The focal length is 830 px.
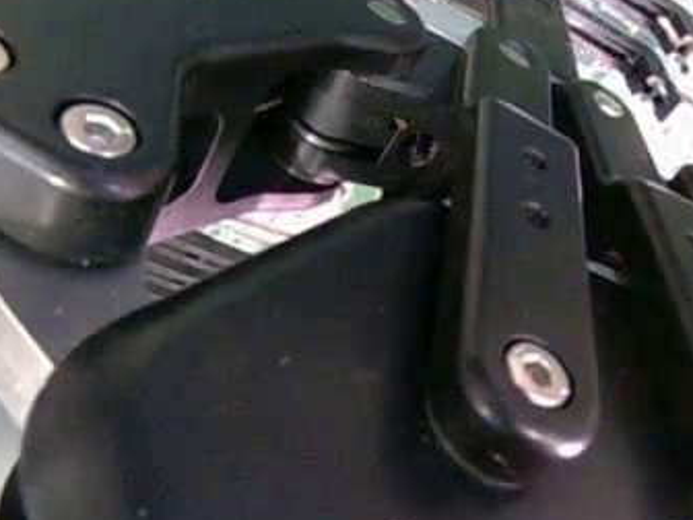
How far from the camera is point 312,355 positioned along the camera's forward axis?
0.064m

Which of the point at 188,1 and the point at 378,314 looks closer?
the point at 378,314

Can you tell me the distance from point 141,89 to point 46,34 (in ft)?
0.034

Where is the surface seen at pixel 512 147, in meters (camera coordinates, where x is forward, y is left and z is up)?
(0.089, -0.018, 0.012)

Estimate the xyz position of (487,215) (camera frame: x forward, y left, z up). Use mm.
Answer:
(77, -13, 4)

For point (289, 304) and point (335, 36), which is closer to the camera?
point (289, 304)

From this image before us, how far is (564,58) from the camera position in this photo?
121 millimetres

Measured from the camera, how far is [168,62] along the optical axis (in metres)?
0.084

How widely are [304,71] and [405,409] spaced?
0.050m

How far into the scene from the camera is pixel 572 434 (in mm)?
60

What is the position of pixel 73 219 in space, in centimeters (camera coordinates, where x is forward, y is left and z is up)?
(7.1, 2.3, 0.3)

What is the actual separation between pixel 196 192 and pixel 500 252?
0.040 m

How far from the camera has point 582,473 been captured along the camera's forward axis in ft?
0.214

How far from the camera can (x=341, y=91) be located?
0.103m

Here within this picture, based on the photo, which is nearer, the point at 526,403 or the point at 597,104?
the point at 526,403

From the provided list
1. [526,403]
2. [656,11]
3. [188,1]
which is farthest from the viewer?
[656,11]

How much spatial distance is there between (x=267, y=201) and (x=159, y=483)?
0.058 meters

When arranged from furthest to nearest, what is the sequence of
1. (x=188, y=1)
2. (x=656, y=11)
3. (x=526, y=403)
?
(x=656, y=11) → (x=188, y=1) → (x=526, y=403)

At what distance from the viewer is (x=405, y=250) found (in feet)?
0.255

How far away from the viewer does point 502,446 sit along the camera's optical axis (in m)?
0.059

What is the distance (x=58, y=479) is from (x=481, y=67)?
7.3 centimetres

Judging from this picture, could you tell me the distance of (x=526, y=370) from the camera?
0.064 meters
